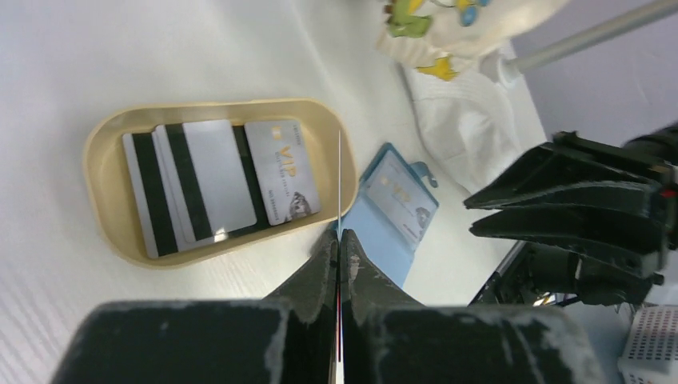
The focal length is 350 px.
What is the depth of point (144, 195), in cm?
22.9
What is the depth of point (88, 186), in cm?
19.1
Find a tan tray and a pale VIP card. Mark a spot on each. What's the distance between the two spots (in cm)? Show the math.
Tan tray: pixel (105, 163), depth ≈ 22.0 cm
Pale VIP card: pixel (274, 136), depth ≈ 29.2 cm
Gap across the image ≈ 9.9 cm
Depth gap = 29.2 − 22.0 = 7.2 cm
Total distance = √(gap across the image² + depth gap²) = √(9.9² + 7.2²) = 12.2 cm
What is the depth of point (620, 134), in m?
0.627
